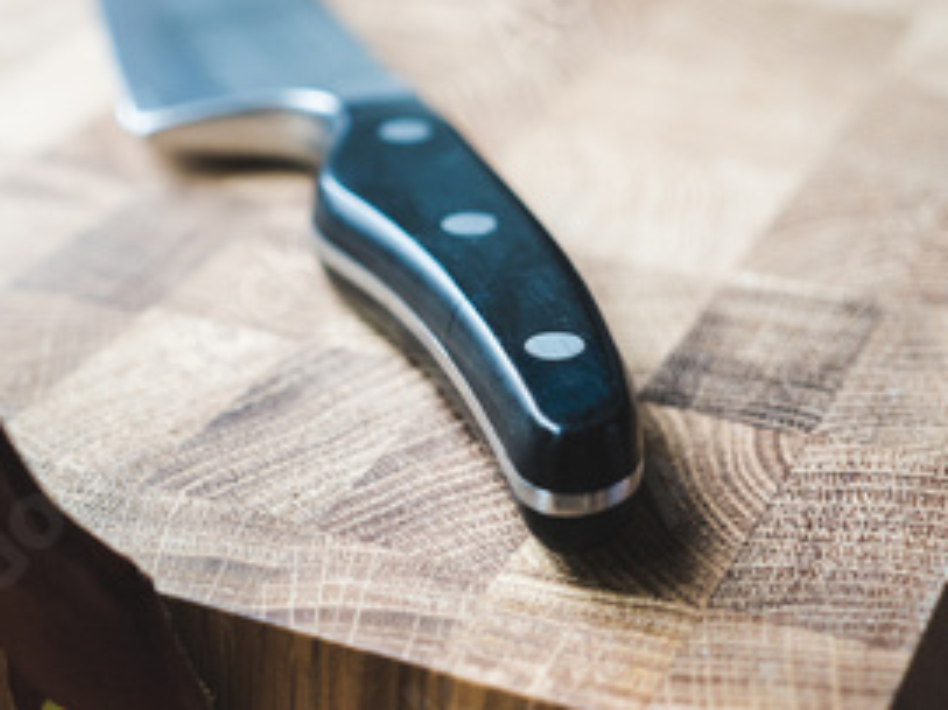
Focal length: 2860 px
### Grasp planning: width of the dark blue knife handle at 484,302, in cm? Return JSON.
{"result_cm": 2.8}

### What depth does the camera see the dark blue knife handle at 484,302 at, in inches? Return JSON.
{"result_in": 19.1}

